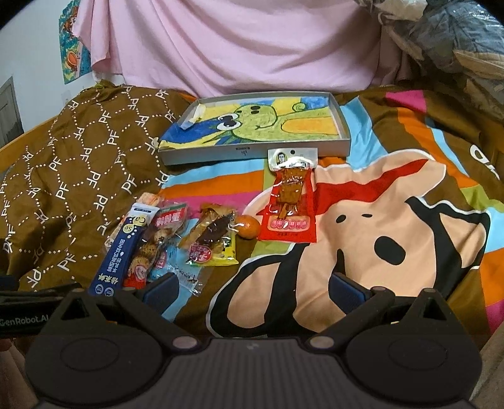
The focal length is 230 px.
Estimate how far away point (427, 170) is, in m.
0.263
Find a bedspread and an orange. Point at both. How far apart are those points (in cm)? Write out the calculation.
Bedspread: at (362, 239), depth ≈ 23.7 cm
Orange: at (249, 226), depth ≈ 31.2 cm
Offset in the image plane ≈ 12.6 cm
Depth offset = 31.2 − 23.7 = 7.5 cm
Distance = √(offset in the image plane² + depth offset²) = √(12.6² + 7.5²) = 14.7 cm
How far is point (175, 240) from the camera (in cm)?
30.7
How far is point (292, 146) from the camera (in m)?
0.361
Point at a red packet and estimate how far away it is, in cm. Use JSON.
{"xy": [291, 204], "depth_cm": 33.8}
